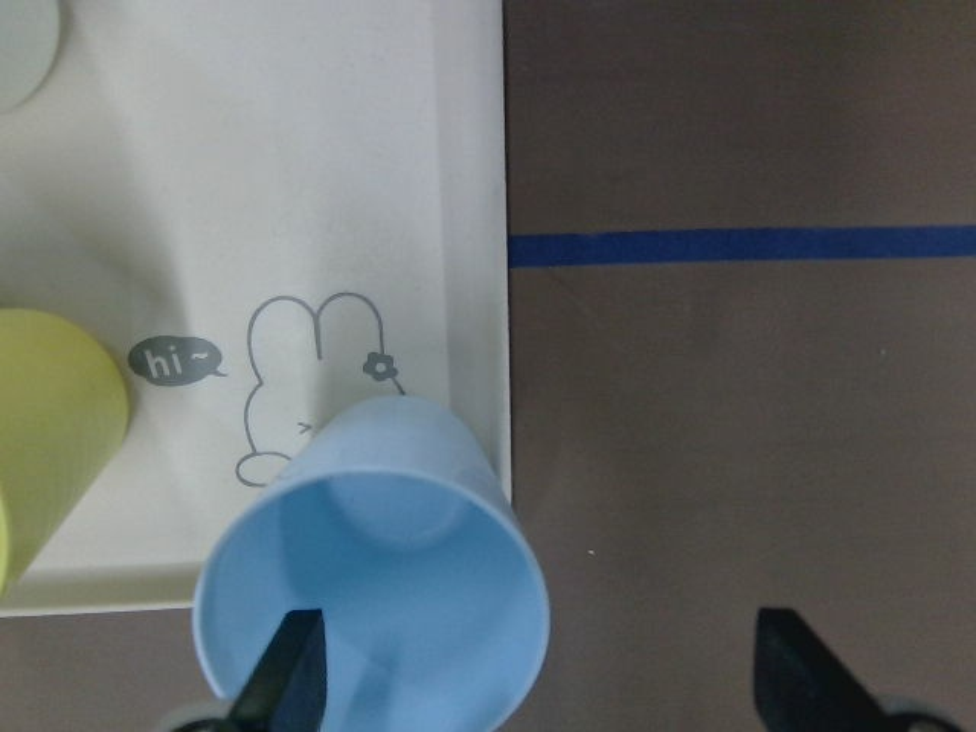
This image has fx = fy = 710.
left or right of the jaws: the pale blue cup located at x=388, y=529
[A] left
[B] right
[A]
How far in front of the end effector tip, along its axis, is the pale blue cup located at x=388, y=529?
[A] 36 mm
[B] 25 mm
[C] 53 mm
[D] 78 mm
[D]
